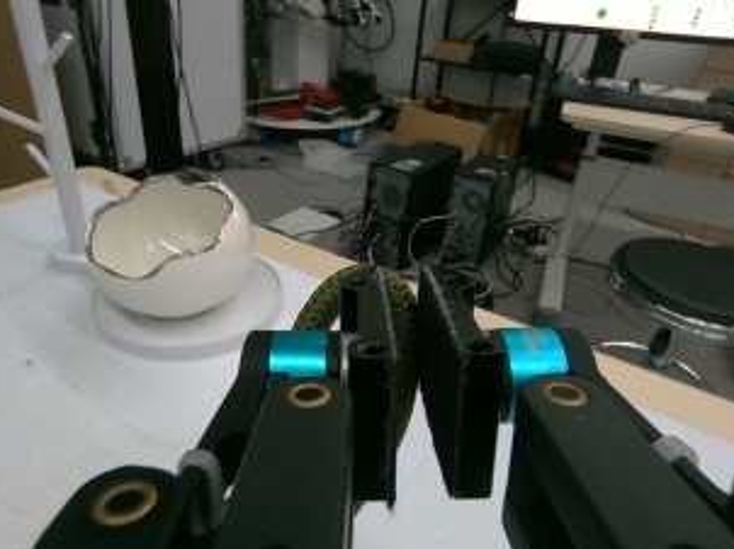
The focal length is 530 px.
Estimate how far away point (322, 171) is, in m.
2.71
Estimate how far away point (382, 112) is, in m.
3.33
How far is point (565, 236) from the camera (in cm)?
182.4
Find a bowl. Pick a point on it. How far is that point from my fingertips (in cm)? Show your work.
Where the fingertips would meet: pixel (389, 321), depth: about 11.2 cm
Bowl: pixel (185, 275), depth: about 39.6 cm
Forward = object depth - fingertip depth = 39.6 - 11.2 = 28.4 cm
Right of the fingertips: about -13.0 cm
Down from the fingertips: about -1.8 cm
Straight-line distance = sqrt(forward^2 + right^2 + down^2) = sqrt(28.4^2 + (-13.0)^2 + (-1.8)^2) = 31.3 cm
